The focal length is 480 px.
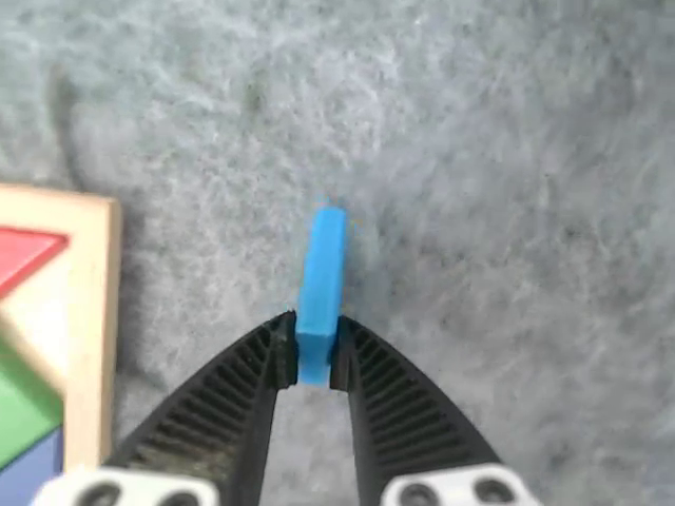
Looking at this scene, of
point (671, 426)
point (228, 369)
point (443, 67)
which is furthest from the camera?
point (671, 426)

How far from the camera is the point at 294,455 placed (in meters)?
0.147

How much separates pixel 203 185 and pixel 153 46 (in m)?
0.036

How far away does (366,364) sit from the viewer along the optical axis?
108 millimetres

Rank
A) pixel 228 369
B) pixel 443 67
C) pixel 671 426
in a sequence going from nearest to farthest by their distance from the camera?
pixel 228 369, pixel 443 67, pixel 671 426

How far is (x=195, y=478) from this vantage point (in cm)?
7.6

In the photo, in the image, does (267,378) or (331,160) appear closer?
(267,378)

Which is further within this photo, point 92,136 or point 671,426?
point 671,426

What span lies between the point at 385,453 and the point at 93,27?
12.0cm

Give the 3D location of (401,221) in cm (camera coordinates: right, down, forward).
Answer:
(1.9, -0.7, 13.3)

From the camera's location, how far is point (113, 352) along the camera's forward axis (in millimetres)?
132

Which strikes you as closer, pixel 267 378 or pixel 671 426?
pixel 267 378

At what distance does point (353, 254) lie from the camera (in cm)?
13.5

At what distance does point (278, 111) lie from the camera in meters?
0.126

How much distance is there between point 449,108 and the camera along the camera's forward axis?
0.418ft

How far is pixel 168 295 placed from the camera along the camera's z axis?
13.6 cm

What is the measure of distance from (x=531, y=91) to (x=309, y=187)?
0.209ft

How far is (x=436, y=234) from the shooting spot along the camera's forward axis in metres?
0.134

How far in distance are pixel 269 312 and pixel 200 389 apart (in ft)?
0.144

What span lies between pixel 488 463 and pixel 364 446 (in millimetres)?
22

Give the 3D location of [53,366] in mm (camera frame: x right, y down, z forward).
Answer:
(-78, 33, 135)

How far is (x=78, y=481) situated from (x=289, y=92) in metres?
0.096

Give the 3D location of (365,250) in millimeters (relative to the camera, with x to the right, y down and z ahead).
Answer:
(9, 1, 135)
